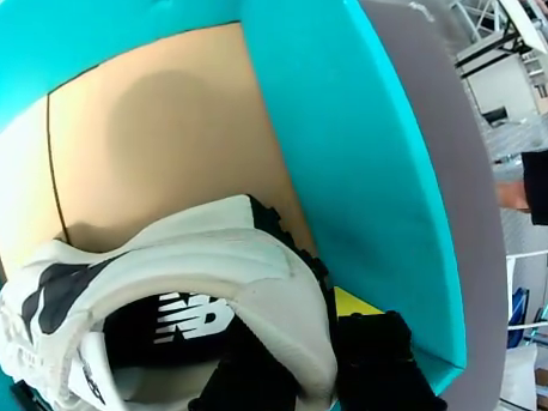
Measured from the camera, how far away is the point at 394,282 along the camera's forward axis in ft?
0.379

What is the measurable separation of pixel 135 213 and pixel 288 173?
0.130 meters

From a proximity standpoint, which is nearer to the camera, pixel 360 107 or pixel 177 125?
pixel 360 107

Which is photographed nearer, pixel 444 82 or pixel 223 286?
pixel 223 286

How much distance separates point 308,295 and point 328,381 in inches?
1.19

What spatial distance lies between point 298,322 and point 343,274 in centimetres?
11.8

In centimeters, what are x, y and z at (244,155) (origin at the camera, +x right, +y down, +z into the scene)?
(-2.4, -4.0, 19.9)

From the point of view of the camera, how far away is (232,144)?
19.7 cm

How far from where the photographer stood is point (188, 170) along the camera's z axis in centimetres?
19.0

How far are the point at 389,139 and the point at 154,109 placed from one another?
182 millimetres

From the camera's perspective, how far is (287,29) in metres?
0.123

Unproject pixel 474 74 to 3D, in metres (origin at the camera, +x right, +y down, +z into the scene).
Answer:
(1.464, -0.999, 1.257)

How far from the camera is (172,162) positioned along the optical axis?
0.613ft

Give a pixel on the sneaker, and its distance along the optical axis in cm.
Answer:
(195, 263), 8.0 cm

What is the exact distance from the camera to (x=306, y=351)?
64mm

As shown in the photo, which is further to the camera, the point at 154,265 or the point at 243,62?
the point at 243,62

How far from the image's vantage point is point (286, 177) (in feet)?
0.676

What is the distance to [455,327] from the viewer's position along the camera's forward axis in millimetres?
80
